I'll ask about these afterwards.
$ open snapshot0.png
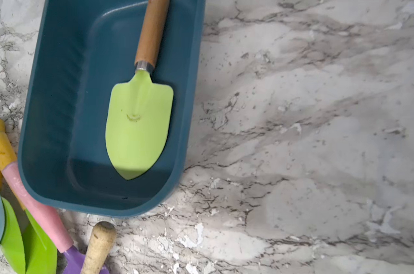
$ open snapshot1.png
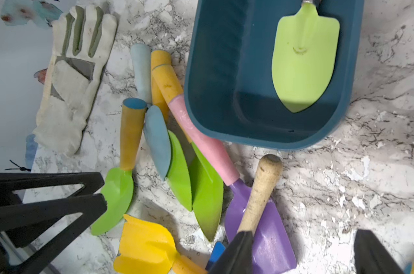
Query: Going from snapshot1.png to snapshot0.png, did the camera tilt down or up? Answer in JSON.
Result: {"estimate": "up"}
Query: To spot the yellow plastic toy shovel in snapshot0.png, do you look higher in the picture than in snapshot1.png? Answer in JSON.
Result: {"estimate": "no"}
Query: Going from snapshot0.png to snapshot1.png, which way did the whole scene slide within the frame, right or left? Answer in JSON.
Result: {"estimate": "right"}
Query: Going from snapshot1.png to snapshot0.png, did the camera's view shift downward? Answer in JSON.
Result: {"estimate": "no"}
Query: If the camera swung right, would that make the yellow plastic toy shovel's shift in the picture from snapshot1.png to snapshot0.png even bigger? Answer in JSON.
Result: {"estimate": "yes"}
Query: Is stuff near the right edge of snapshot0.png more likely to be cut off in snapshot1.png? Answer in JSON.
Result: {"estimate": "yes"}
